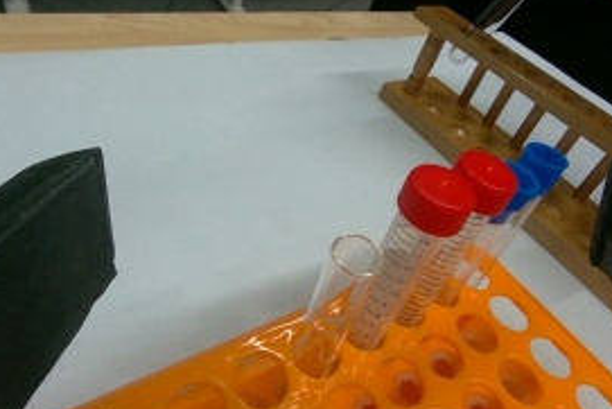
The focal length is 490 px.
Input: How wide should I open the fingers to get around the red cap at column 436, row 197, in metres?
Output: From the image, the width of the red cap at column 436, row 197 is estimated at 0.020 metres.
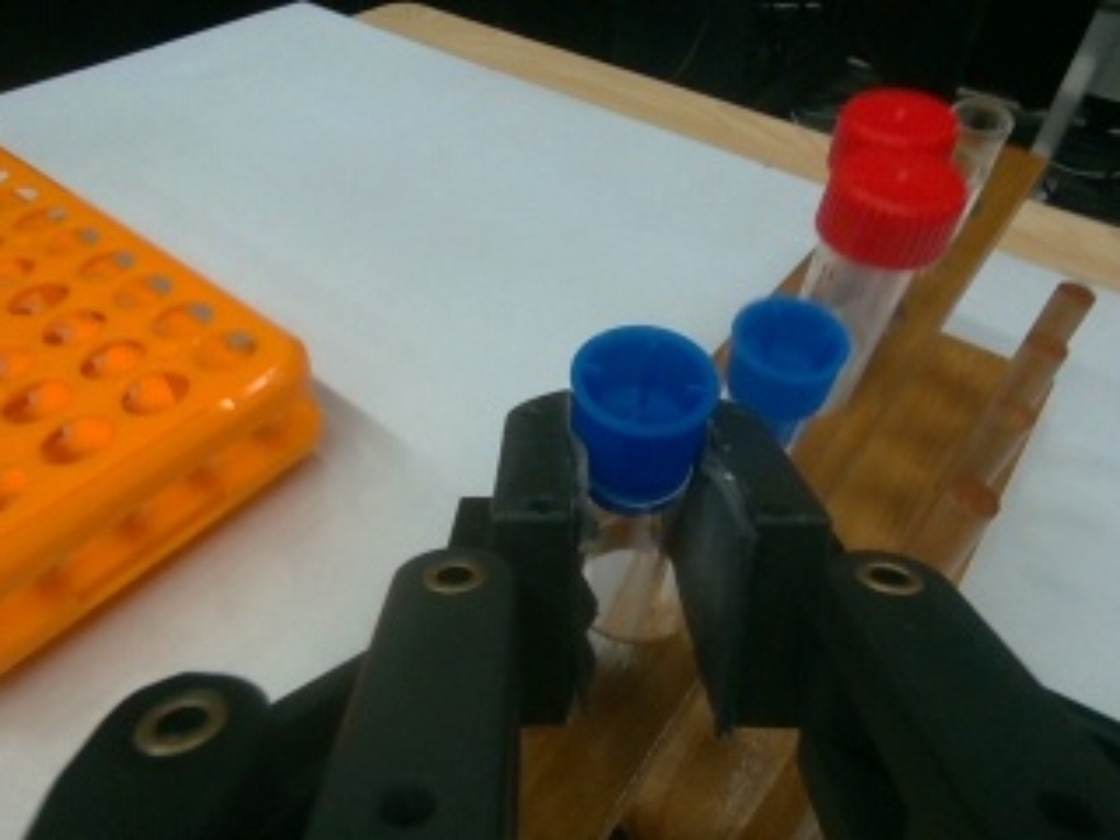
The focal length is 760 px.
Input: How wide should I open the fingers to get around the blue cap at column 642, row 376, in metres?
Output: From the image, the width of the blue cap at column 642, row 376 is estimated at 0.015 metres.
